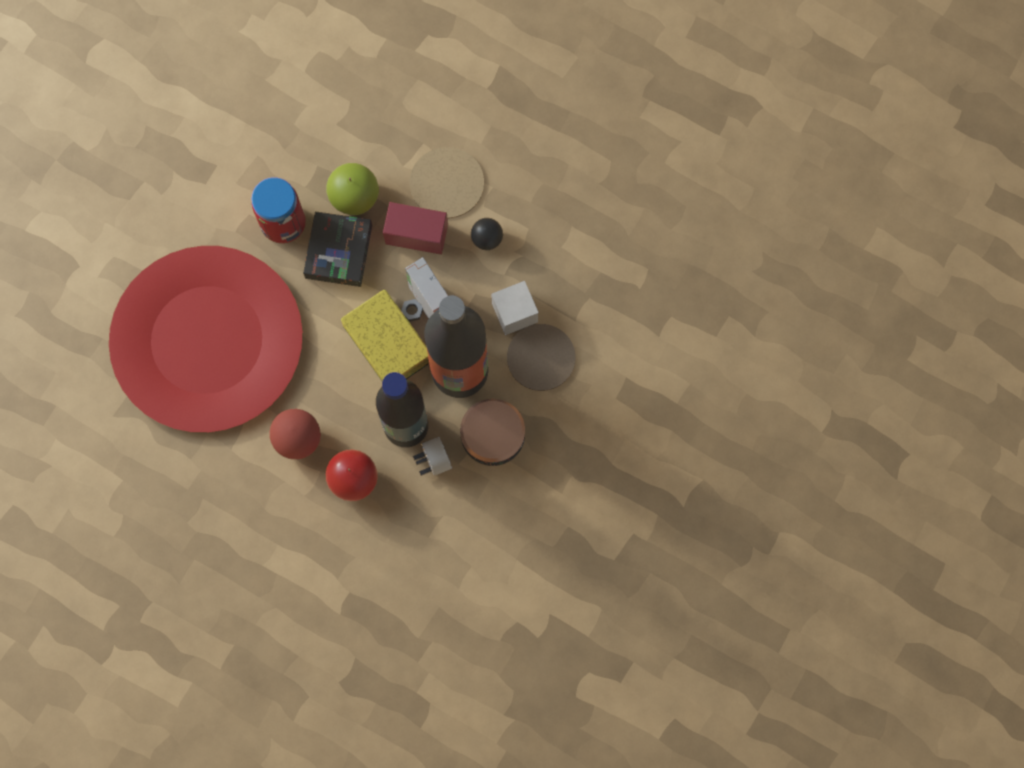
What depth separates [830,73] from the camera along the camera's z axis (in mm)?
2567

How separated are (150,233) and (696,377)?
76.5 centimetres

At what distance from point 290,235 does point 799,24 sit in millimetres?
769

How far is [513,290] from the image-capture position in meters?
2.445

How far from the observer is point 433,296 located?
7.871ft

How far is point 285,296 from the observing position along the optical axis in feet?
8.137

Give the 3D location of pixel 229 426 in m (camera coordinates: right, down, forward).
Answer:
(-0.372, 0.056, 2.437)

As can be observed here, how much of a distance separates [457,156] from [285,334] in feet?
1.121

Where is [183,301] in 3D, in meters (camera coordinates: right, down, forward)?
(-0.442, -0.111, 2.489)

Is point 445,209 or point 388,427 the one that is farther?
point 445,209

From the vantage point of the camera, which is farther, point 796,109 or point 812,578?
point 796,109

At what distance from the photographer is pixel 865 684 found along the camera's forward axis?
236.7 cm

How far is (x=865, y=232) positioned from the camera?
2.511 metres

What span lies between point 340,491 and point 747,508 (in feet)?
1.743

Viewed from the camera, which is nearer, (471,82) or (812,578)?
(812,578)

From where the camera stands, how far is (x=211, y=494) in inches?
95.67

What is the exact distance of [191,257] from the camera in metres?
2.494
